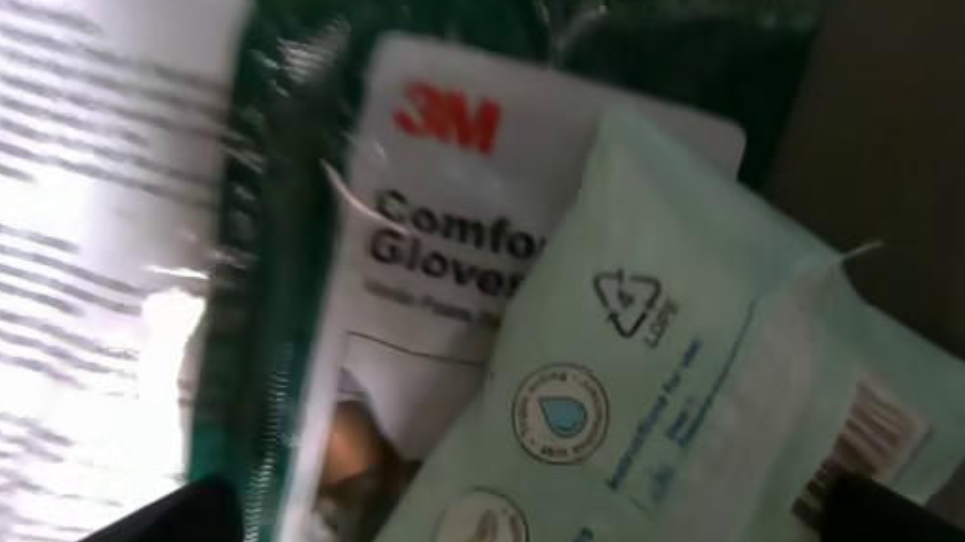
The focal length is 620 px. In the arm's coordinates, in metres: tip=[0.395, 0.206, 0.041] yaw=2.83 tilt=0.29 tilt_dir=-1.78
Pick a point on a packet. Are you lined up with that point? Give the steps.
Packet: at (666, 361)
Going straight down, the gripper lands at: (518, 508)
Gap right in the picture: about 0.022 m
Gap up in the picture: about 0.023 m
Picture right, in the arm's axes = (cos(yaw), sin(yaw)) = (cos(2.83), sin(2.83)) = (-0.952, 0.307)
Picture up, in the arm's axes = (-sin(yaw), cos(yaw)) = (-0.307, -0.952)
Move = gap right * picture right + gap up * picture up = 0.022 * (-0.952, 0.307) + 0.023 * (-0.307, -0.952) = (-0.028, -0.015) m
Target = tip + move = (0.395, 0.206) + (-0.028, -0.015) = (0.367, 0.191) m
Length of the move = sqrt((-0.028)^2 + (-0.015)^2) = 0.032 m
Lined up (within 0.02 m)? 0.032 >= 0.02, so no
